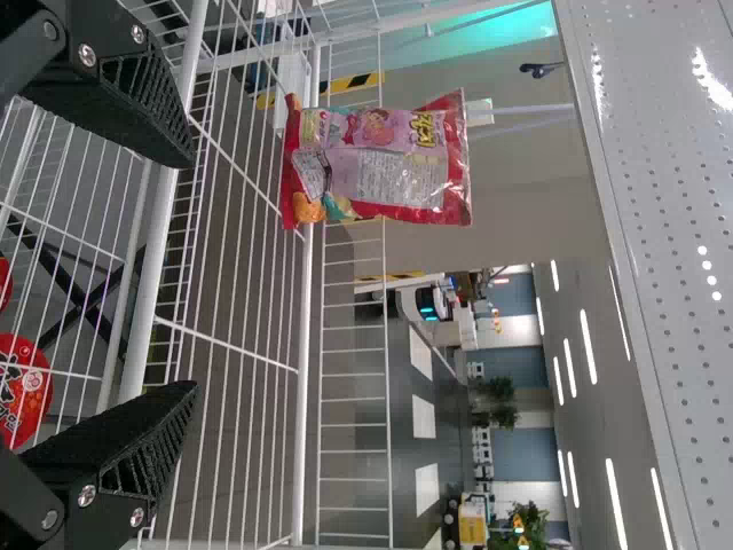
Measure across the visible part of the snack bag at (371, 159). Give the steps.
Real size ≈ 21.0 cm
Edge pixels: (283, 161), (468, 157)
Size in the image = sqrt((468 - 283)^2 + (161 - 157)^2) = 185 px
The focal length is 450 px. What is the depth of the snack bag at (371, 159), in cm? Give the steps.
Distance = focal length * real size / size in the image = 450 * 21.0 / 185 = 51.1 cm
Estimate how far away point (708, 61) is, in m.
0.516
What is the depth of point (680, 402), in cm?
40.7
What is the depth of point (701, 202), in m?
0.463
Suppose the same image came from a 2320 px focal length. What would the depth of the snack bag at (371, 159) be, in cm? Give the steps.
Distance = focal length * real size / size in the image = 2320 * 21.0 / 185 = 263.4 cm
